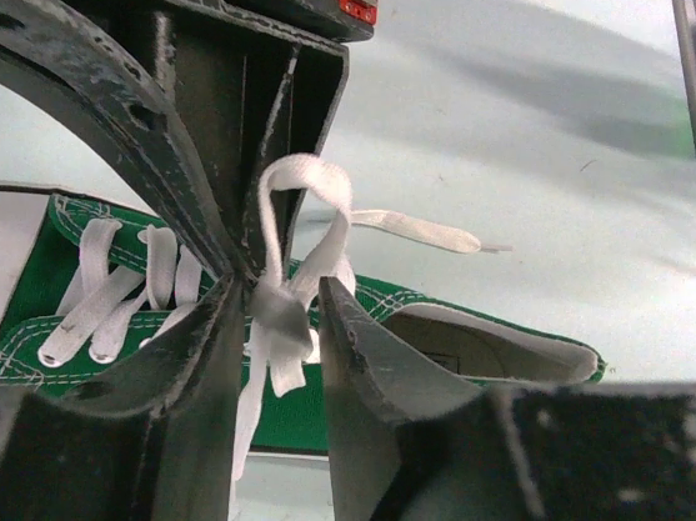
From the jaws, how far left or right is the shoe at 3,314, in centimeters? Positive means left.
9.4
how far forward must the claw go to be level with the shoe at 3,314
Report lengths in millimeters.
11
